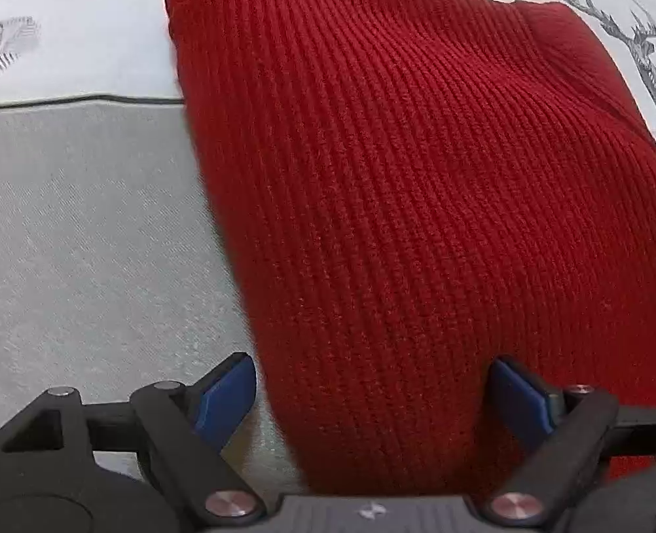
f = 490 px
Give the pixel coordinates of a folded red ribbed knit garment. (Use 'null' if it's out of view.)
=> column 442, row 199
